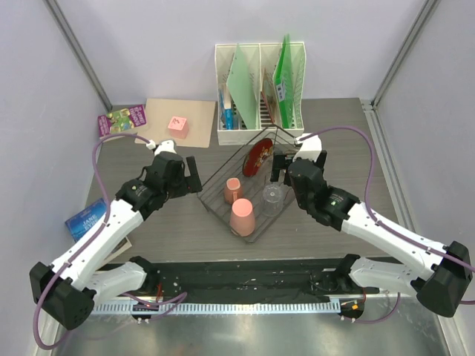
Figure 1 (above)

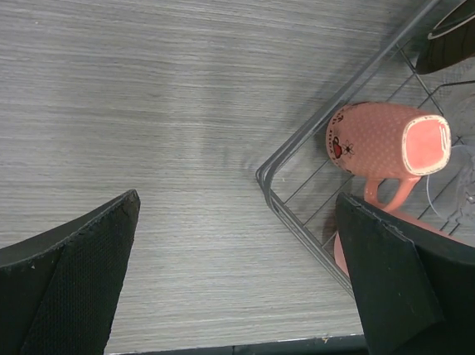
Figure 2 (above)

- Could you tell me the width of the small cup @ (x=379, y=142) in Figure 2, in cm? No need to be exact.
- 8 cm.
